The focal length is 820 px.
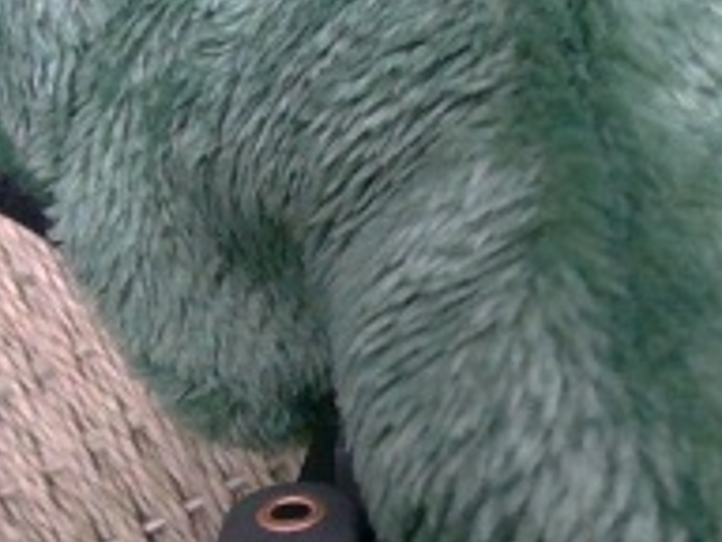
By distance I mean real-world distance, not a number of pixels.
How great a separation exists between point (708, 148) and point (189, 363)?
0.060 m

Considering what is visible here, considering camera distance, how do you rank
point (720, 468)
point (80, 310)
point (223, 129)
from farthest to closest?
point (80, 310) > point (223, 129) > point (720, 468)

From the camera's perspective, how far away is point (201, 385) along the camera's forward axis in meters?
0.096

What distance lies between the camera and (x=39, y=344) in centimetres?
22.0

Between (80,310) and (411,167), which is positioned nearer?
(411,167)

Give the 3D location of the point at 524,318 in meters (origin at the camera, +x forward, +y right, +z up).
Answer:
(0.066, 0.013, -0.004)

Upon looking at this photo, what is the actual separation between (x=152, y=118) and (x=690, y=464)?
6.1cm

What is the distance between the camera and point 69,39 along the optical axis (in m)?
0.090

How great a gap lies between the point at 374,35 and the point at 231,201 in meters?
0.022

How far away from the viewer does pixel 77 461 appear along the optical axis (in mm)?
207

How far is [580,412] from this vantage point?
0.062 m

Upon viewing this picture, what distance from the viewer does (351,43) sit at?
7.8 centimetres

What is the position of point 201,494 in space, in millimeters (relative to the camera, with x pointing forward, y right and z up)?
(200, -38, -54)

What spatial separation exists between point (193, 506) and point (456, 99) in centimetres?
15.3

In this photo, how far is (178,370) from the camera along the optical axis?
96mm

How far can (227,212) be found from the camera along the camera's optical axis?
0.086m

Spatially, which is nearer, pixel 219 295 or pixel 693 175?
pixel 693 175

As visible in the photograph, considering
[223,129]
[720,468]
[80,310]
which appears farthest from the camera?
[80,310]

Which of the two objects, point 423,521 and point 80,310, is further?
point 80,310

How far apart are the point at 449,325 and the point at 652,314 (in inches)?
0.67

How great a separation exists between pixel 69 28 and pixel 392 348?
48 millimetres

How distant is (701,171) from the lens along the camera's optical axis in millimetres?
66

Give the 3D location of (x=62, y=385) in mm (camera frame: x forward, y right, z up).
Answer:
(215, -74, -29)
